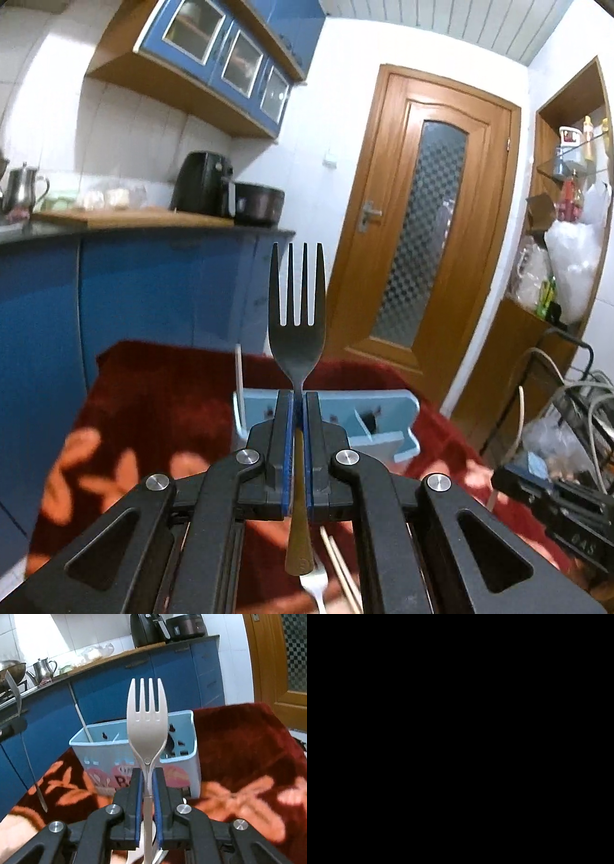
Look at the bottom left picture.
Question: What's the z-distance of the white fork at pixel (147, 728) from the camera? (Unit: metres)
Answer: 0.123 m

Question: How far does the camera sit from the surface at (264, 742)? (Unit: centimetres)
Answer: 30.6 cm

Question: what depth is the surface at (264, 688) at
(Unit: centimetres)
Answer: 124.2 cm

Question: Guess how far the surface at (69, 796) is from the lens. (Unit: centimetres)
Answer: 31.7 cm

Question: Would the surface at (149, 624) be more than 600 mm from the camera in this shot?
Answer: yes

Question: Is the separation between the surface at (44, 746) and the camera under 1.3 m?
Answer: yes

